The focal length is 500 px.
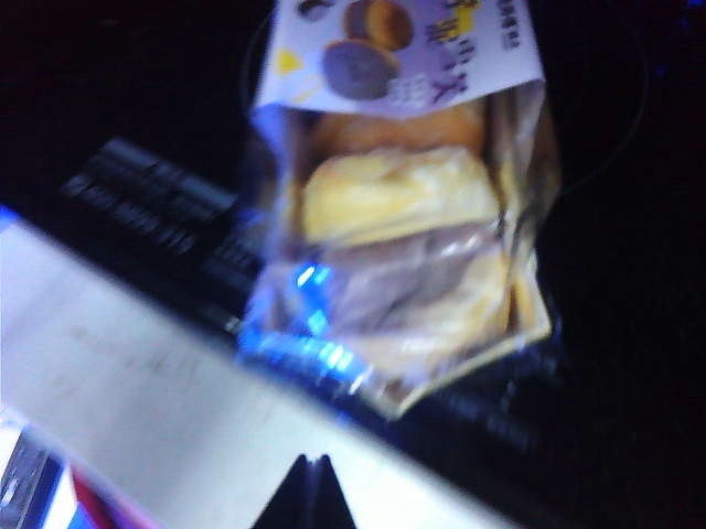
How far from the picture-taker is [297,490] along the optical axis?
8.4 cm

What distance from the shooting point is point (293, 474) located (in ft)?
0.286
